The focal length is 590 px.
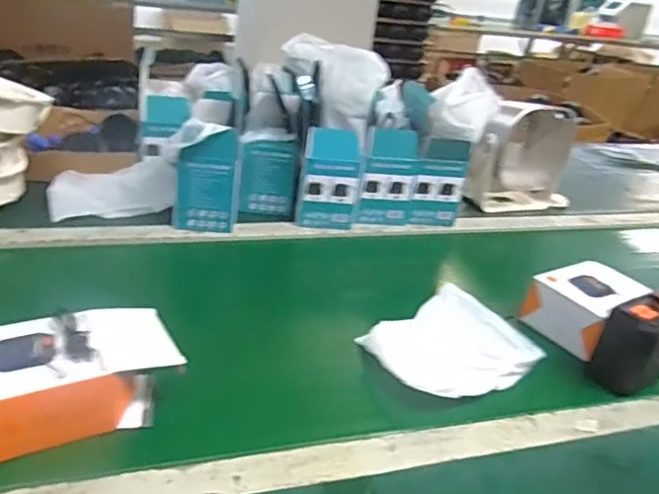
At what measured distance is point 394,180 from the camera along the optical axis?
921mm

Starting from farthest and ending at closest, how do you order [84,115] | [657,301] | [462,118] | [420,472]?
1. [84,115]
2. [462,118]
3. [657,301]
4. [420,472]

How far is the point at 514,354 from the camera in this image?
62.8 centimetres

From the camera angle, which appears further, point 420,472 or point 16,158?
point 16,158

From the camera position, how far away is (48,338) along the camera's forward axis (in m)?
0.50

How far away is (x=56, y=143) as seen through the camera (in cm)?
97.9

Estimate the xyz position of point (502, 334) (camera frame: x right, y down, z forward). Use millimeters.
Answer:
(185, 94, 645)

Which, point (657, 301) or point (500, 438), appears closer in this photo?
point (500, 438)

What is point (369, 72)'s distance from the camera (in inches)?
33.74

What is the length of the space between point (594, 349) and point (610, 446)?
13.8 centimetres

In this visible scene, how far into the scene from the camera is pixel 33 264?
827 mm

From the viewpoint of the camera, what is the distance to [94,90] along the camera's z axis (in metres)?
2.10

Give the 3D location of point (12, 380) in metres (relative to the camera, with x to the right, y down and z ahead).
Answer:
(-0.247, 0.104, 0.447)

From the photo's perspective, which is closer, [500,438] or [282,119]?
[500,438]

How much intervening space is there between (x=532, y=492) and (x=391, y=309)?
47.2 centimetres

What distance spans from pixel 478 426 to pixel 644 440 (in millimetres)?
159

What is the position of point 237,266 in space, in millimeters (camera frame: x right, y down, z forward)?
(-146, 30, 926)

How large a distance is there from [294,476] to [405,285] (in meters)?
0.51

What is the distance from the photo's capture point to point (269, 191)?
917 mm

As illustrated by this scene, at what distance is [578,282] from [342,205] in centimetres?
34.9

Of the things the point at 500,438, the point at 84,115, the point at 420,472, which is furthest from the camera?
the point at 84,115

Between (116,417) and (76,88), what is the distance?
191.4cm

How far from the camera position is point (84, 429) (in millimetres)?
480
